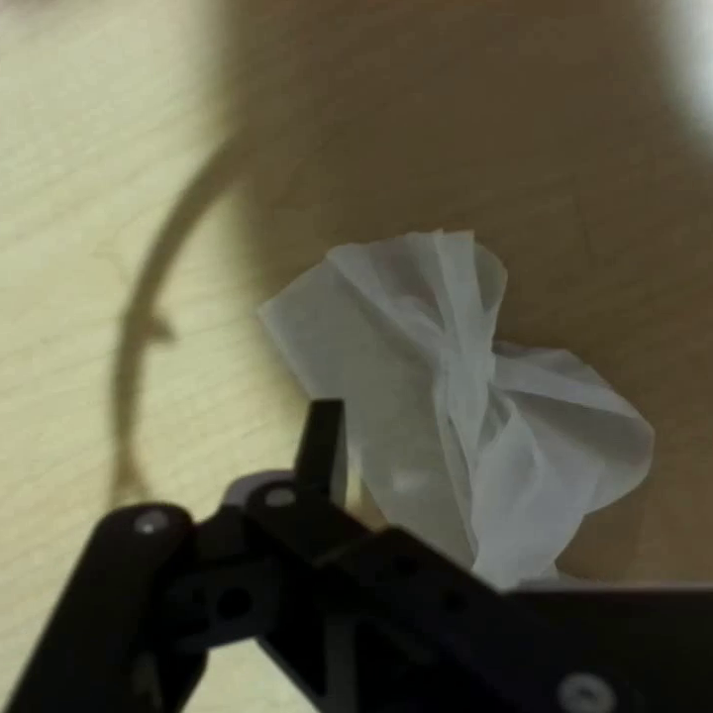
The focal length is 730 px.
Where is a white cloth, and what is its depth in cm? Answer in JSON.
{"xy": [501, 444], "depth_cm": 21.8}
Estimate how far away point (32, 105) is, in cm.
25.7
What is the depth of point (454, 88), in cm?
22.2
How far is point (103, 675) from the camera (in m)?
0.080
